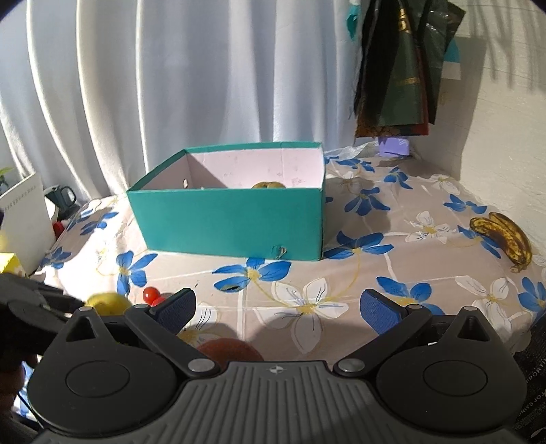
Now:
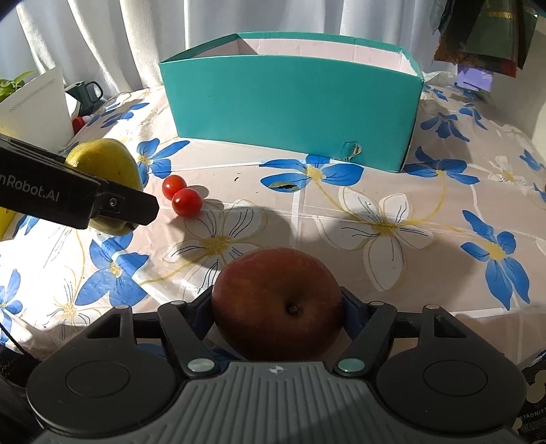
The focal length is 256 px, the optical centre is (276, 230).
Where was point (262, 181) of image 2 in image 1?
[215, 285]
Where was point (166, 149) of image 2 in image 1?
[140, 261]
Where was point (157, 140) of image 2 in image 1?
[131, 252]
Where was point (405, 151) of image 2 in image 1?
[320, 244]
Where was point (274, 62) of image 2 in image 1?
[211, 194]
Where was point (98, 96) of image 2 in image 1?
[72, 200]
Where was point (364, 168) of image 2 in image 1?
[292, 262]
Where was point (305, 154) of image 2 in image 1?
[246, 259]
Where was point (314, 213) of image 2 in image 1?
[253, 306]
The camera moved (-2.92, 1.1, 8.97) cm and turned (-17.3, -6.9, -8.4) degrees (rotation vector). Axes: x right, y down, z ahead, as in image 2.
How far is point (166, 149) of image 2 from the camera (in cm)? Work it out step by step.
Match in image 1: (140, 261)
Lens distortion: too large to triangulate
Depth by eye ~ 30.1 cm
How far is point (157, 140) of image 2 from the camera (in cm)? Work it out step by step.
Match in image 1: (131, 252)
Lens distortion: too large to triangulate
Depth by eye ~ 32.0 cm
